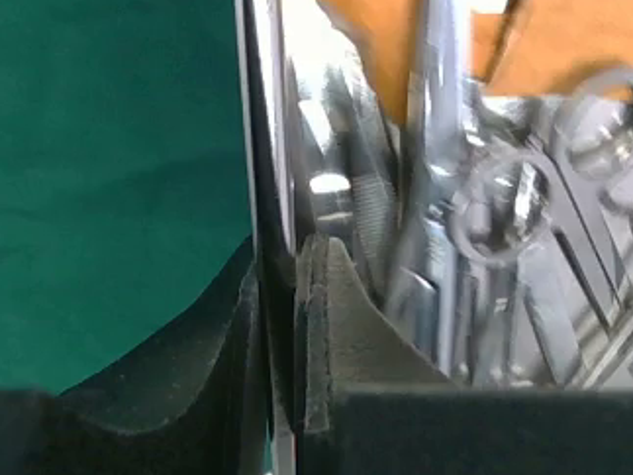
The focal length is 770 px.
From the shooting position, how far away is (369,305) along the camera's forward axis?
106 mm

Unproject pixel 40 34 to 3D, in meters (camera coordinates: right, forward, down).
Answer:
(-0.087, 0.238, -0.064)

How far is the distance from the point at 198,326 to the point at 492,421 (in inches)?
2.71

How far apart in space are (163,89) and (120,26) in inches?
1.02

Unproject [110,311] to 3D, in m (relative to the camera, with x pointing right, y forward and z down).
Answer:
(-0.079, 0.301, 0.028)

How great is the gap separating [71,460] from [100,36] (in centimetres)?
22.9

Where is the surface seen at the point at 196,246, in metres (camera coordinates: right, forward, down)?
(-0.045, 0.295, 0.003)

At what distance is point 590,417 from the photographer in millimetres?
33

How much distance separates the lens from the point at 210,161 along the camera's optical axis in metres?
0.277

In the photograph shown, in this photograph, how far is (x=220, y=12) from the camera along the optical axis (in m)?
0.248

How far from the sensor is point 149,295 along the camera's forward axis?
30.2 centimetres

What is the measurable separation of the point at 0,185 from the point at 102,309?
6.4 cm

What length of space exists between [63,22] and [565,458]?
237 mm

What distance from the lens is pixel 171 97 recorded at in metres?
0.260

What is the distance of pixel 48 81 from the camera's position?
0.247 meters

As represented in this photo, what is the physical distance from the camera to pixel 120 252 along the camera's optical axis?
288 mm

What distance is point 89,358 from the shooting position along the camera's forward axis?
0.311m
